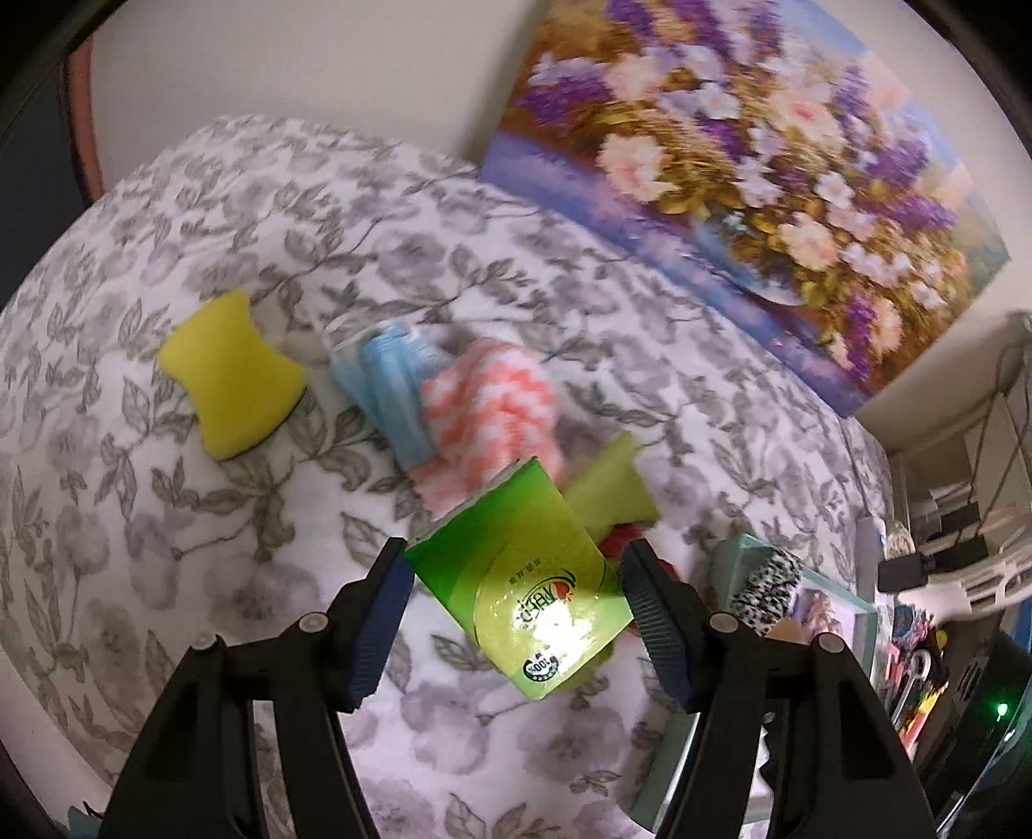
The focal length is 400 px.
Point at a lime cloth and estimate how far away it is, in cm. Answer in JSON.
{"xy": [609, 484], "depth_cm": 21.3}
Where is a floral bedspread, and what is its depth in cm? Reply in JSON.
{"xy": [193, 555], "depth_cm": 17.2}
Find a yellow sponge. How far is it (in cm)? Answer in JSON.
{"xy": [232, 374], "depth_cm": 18.8}
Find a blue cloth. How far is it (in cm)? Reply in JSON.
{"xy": [387, 387], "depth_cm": 21.8}
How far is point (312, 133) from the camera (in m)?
0.35
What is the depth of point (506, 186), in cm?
37.8
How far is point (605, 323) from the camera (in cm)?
33.5
